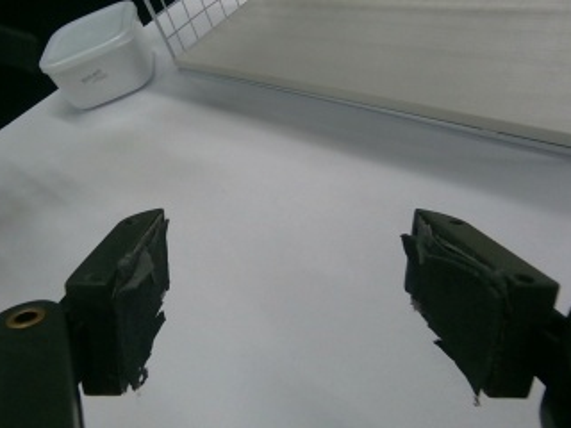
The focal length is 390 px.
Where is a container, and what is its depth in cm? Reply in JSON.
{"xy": [95, 61], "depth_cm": 41.4}
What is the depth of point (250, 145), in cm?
32.3
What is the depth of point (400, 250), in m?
0.222
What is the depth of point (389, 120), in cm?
29.1
